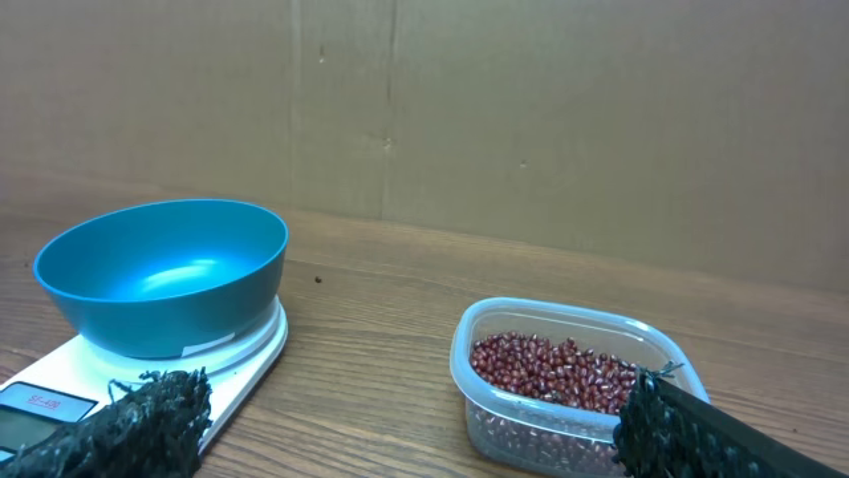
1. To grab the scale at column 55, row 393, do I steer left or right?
I'd say left.
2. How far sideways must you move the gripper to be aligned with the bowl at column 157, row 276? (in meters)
About 0.233 meters left, I think.
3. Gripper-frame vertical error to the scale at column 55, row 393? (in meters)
It's 0.144 meters down in the gripper's frame.
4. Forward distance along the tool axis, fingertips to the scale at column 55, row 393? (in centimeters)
Close to 14.4 centimeters.
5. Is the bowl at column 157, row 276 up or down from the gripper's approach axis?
It's down in the gripper's frame.
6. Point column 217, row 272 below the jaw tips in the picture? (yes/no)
No.
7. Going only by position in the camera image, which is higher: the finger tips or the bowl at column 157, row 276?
The bowl at column 157, row 276 is higher in the camera image.
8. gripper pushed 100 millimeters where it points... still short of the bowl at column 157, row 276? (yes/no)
yes
